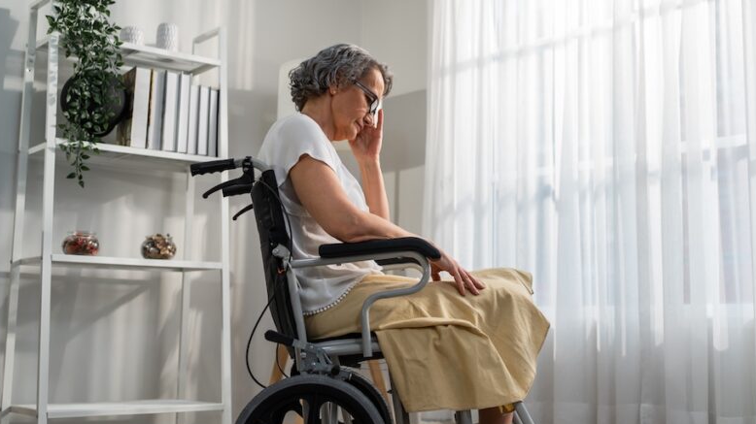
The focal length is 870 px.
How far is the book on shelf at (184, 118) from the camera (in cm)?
294.3
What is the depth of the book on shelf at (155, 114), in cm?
288.1
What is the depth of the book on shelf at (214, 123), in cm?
302.0
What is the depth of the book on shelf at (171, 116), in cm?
290.6
